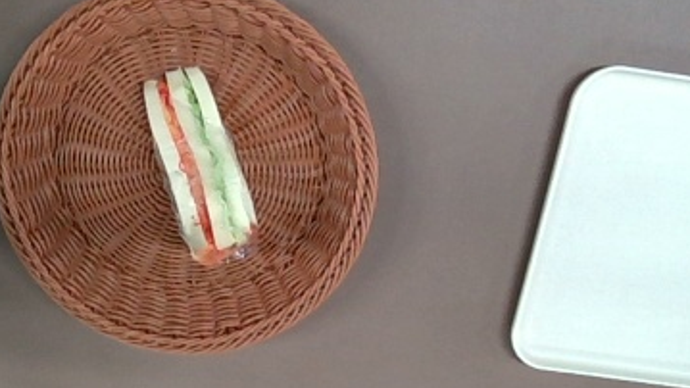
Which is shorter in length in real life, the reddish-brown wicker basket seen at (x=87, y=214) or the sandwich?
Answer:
sandwich
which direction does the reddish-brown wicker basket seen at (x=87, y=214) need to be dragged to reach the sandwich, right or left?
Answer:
right
